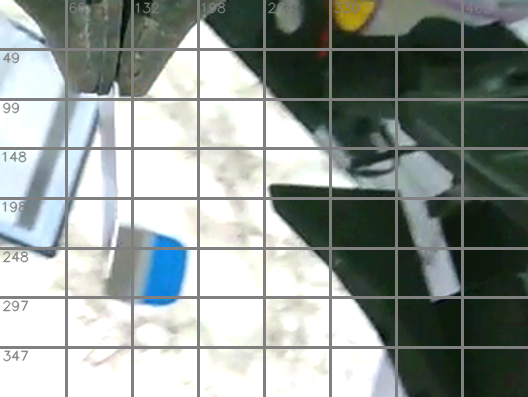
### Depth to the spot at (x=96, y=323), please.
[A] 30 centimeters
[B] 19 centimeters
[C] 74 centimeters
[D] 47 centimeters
D

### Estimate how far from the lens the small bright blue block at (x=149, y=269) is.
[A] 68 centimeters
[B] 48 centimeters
B

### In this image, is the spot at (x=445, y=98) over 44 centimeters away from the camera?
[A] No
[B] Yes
A

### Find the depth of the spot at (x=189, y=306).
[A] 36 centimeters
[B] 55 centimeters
B

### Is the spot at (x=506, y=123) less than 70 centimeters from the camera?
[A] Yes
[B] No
A

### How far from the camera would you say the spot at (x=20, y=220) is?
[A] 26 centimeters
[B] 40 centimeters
B

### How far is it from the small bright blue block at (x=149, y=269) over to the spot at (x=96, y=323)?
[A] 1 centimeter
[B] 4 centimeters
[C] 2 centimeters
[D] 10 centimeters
B

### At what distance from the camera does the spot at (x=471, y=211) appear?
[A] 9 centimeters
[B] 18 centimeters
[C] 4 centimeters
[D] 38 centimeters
D

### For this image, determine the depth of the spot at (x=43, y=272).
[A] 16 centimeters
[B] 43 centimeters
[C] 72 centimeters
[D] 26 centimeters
B

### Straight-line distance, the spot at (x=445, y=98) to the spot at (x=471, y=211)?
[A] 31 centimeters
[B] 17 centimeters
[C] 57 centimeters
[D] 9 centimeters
D

